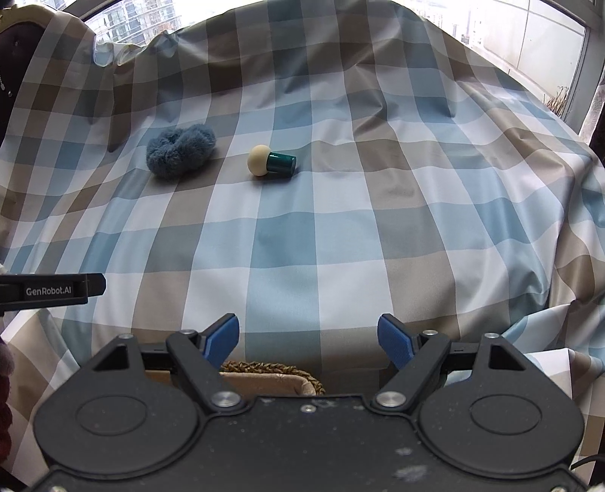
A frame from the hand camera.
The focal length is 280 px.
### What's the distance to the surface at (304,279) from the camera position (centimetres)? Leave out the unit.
25.2

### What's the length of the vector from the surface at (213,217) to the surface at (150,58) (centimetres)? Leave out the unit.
42.7

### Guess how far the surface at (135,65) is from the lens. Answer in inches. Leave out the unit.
15.8

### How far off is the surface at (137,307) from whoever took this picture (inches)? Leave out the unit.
9.7

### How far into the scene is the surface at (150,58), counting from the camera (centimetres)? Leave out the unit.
41.2

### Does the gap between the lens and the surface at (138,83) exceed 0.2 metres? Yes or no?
Yes.

